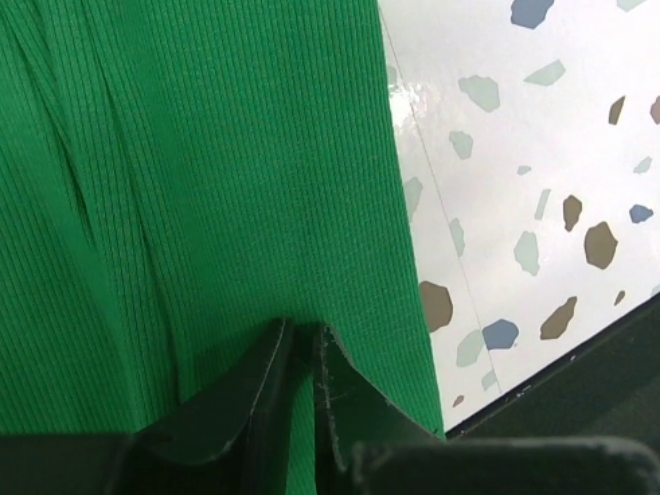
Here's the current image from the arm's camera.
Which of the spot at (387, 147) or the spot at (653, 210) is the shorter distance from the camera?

spot at (387, 147)

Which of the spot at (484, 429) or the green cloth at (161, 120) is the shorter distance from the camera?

green cloth at (161, 120)

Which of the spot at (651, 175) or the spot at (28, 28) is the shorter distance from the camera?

spot at (28, 28)

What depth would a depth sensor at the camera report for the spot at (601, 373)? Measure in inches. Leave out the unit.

8.1

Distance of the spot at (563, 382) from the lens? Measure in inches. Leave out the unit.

7.8

